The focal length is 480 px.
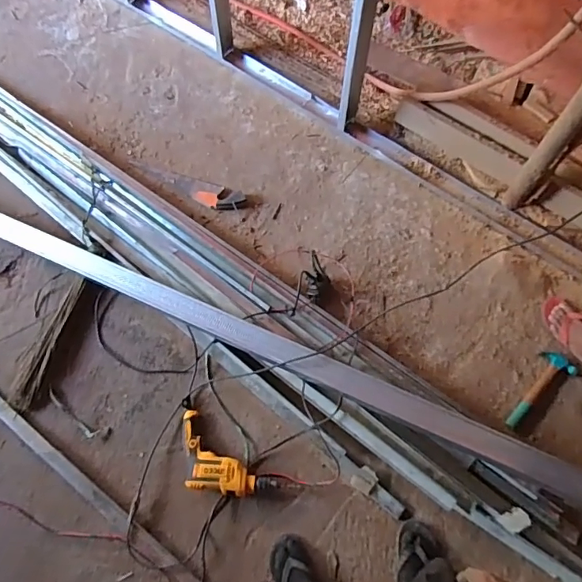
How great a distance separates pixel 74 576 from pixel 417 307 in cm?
118.5

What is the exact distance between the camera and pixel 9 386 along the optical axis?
4.587ft

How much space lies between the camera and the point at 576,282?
5.118 feet

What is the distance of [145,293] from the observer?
58.72 inches

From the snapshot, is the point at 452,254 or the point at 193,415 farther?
the point at 452,254

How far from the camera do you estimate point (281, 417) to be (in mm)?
1385

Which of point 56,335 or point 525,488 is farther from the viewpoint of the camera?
point 56,335

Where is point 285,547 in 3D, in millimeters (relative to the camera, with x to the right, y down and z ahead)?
(-19, 644, 1287)

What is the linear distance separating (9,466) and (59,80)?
1.489m

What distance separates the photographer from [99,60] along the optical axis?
191.0 cm

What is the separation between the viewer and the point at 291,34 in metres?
1.905

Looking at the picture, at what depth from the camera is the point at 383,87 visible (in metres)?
1.761

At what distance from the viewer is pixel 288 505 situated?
132.5 cm

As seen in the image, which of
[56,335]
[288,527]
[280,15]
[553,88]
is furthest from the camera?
[280,15]

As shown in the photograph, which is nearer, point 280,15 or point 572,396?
point 572,396

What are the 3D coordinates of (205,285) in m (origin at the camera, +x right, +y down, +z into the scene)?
(-0.272, -0.022, 1.505)

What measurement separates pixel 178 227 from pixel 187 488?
2.647ft

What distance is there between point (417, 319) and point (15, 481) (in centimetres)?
122.8

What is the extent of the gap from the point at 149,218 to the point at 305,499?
99.3cm

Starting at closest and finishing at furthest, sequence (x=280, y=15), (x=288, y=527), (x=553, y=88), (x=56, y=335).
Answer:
(x=288, y=527), (x=56, y=335), (x=553, y=88), (x=280, y=15)

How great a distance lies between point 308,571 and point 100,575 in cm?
52.4

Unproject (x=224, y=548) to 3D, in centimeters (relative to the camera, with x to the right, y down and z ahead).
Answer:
(-17.4, 65.1, 128.5)

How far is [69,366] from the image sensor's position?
56.58 inches
